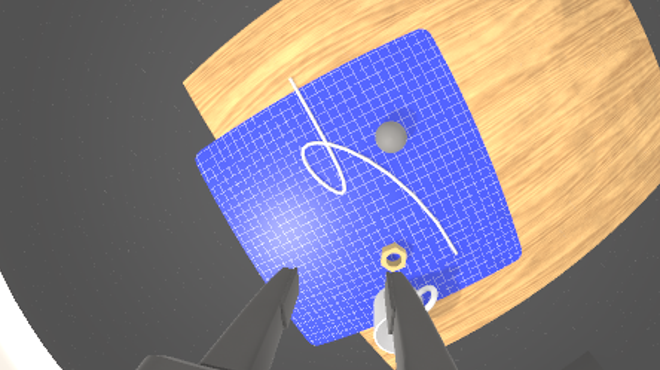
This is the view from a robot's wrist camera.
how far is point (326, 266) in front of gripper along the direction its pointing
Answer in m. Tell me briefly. The approach depth from the fingertips to point (326, 266) is about 0.291 m.
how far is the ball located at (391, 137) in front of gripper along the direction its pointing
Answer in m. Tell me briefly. The approach depth from the fingertips to the ball located at (391, 137) is about 0.250 m.
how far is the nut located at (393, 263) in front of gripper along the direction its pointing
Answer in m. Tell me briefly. The approach depth from the fingertips to the nut located at (393, 263) is about 0.279 m.
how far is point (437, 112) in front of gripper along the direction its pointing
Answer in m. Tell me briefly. The approach depth from the fingertips to point (437, 112) is about 0.295 m.
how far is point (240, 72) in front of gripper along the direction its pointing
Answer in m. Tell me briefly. The approach depth from the fingertips to point (240, 72) is about 0.306 m.
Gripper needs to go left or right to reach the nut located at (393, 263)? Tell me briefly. The nut located at (393, 263) is positioned to the gripper's right.
